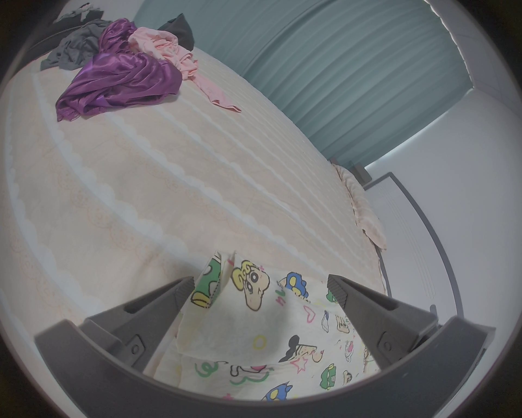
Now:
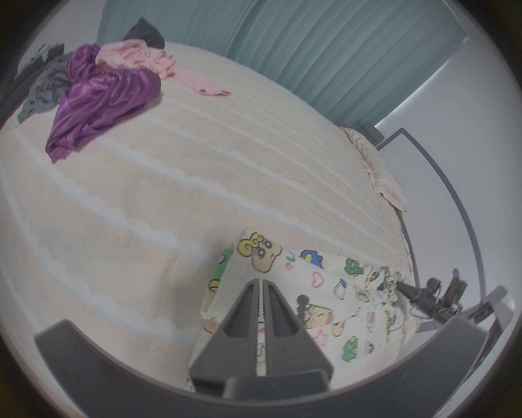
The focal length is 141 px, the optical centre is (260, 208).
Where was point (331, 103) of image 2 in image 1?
[328, 141]
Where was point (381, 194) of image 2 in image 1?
[363, 231]
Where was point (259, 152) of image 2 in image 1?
[258, 170]
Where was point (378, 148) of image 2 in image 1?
[365, 189]
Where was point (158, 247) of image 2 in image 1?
[141, 238]
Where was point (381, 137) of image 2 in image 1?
[369, 178]
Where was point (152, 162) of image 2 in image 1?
[156, 152]
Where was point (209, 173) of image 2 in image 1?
[208, 177]
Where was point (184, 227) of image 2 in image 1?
[174, 223]
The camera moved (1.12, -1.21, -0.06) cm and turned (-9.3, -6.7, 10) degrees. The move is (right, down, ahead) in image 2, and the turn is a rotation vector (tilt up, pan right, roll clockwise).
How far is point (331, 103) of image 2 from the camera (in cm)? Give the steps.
Match in image 1: (328, 141)
Lens distortion: too large to triangulate
Depth: about 107.1 cm
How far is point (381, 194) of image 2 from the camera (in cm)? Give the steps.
Match in image 1: (363, 231)
Lens distortion: too large to triangulate
Depth: about 63.2 cm
